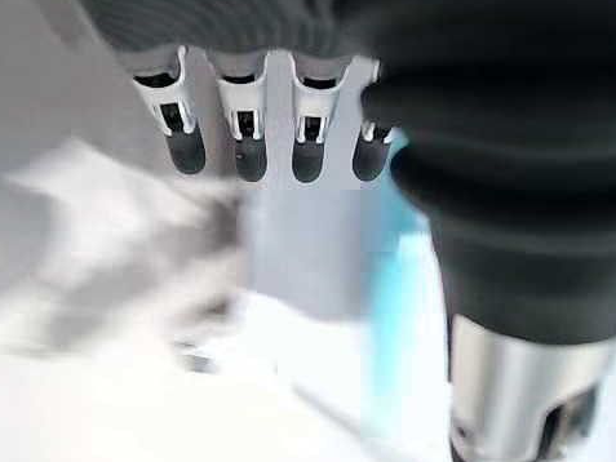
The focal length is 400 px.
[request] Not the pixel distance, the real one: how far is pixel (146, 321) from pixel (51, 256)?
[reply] 17.2 centimeters
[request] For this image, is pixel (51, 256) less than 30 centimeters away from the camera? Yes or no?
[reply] no
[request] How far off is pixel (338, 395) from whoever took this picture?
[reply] 39.1 centimeters
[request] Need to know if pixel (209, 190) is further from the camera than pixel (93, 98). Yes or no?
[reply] yes
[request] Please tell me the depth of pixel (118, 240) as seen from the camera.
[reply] 57.7 centimeters
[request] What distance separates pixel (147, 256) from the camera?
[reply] 60.7 centimeters
